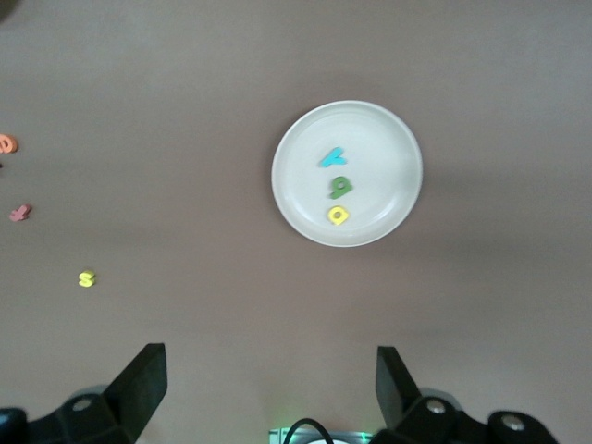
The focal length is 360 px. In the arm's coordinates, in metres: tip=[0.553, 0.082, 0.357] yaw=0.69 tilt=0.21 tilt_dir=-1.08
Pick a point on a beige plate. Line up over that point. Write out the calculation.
Beige plate: at (380, 148)
Spot straight below the gripper: (298, 186)
Gap right in the image ≈ 0.112 m
Gap up in the image ≈ 0.051 m
Image right, in the arm's axes = (cos(yaw), sin(yaw)) = (cos(0.69), sin(0.69)) = (0.771, 0.637)
Image up, in the arm's axes = (-sin(yaw), cos(yaw)) = (-0.637, 0.771)
Move = gap right × image right + gap up × image up = 0.112 × (0.771, 0.637) + 0.051 × (-0.637, 0.771) = (0.054, 0.111) m
Target = tip + move = (0.553, 0.082) + (0.054, 0.111) = (0.607, 0.193) m
Distance to move = √(0.054² + 0.111²) = 0.123 m
Lined up before moving (within 0.02 m)? 0.123 ≥ 0.02, so no
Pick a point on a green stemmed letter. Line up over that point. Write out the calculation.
Green stemmed letter: at (339, 186)
Spot straight below the gripper: (298, 186)
Gap right in the image ≈ 0.058 m
Gap up in the image ≈ 0.000 m
Image right, in the arm's axes = (cos(yaw), sin(yaw)) = (cos(0.69), sin(0.69)) = (0.771, 0.637)
Image up, in the arm's axes = (-sin(yaw), cos(yaw)) = (-0.637, 0.771)
Move = gap right × image right + gap up × image up = 0.058 × (0.771, 0.637) + 0.000 × (-0.637, 0.771) = (0.045, 0.037) m
Target = tip + move = (0.553, 0.082) + (0.045, 0.037) = (0.598, 0.119) m
Distance to move = √(0.045² + 0.037²) = 0.058 m
Lined up before moving (within 0.02 m)? 0.058 ≥ 0.02, so no
